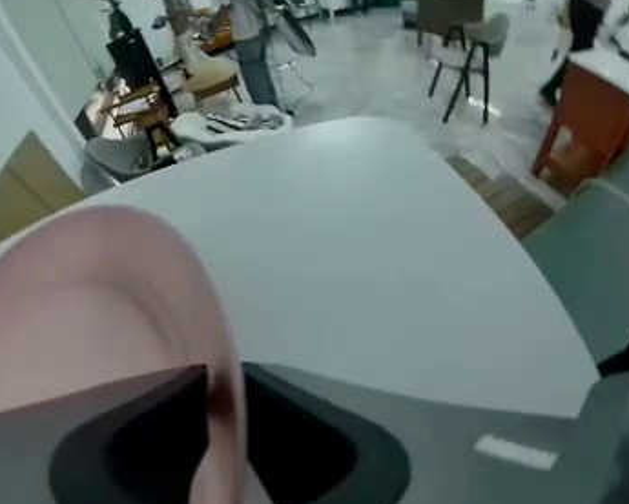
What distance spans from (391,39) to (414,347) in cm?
439.8

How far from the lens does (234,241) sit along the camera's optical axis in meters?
0.18

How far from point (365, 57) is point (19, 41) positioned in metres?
3.33

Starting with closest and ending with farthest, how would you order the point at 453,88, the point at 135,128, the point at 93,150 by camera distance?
the point at 93,150, the point at 135,128, the point at 453,88

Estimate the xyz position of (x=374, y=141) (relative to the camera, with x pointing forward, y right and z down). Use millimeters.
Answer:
(234, 55, -93)

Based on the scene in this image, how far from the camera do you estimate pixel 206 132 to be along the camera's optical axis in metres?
1.57

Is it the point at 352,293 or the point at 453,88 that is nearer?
the point at 352,293

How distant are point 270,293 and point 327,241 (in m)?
0.05

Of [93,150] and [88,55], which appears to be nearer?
[93,150]

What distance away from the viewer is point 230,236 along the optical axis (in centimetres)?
18.1

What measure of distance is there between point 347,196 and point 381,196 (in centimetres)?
2.4

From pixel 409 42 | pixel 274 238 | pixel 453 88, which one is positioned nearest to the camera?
pixel 274 238

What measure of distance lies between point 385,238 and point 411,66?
3.38 m

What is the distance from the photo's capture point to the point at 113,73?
95.52 inches

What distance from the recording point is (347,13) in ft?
14.02

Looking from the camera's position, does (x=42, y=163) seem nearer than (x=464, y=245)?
No

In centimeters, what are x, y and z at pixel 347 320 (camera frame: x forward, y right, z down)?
(14.8, 1.8, 3.6)

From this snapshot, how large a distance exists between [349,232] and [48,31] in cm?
263.2

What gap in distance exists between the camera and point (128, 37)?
1.75 metres

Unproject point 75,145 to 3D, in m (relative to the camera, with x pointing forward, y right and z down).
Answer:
(0.931, -1.118, -0.524)

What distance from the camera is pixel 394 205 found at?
0.19 meters

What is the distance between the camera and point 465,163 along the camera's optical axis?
1535mm

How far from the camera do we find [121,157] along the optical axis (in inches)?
42.26
